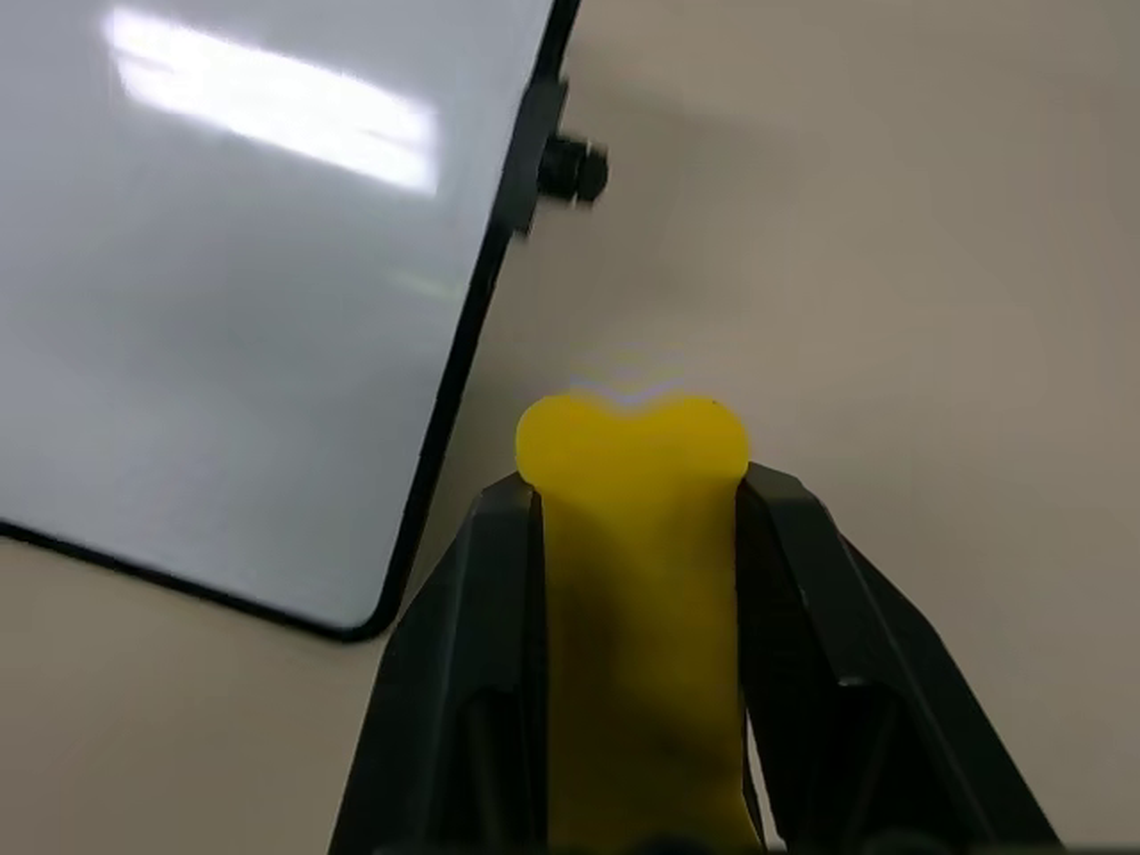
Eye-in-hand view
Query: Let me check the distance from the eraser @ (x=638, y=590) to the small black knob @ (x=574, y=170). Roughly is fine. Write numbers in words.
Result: ten centimetres
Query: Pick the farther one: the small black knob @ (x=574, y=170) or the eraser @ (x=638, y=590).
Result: the small black knob
